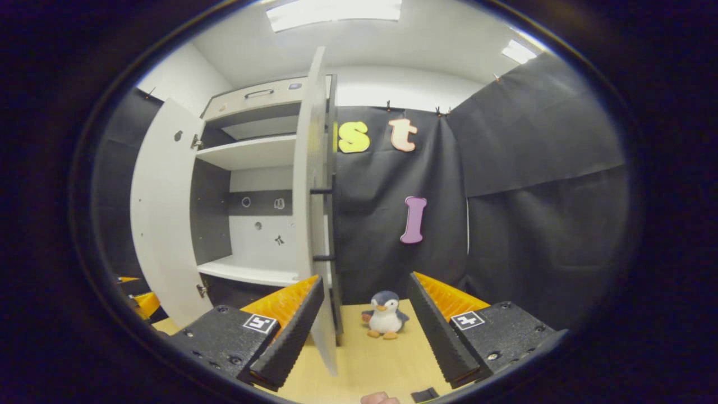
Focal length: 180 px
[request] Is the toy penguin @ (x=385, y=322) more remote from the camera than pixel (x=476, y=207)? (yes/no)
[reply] No.
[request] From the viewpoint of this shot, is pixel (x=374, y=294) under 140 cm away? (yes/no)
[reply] Yes.
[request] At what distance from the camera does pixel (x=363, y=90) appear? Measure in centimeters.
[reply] 112.0 cm.
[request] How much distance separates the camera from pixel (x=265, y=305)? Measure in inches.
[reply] 3.5 in.
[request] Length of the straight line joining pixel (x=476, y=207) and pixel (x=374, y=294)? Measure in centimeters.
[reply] 86.6 cm.
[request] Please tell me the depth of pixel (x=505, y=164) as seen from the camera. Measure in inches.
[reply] 26.2 in.
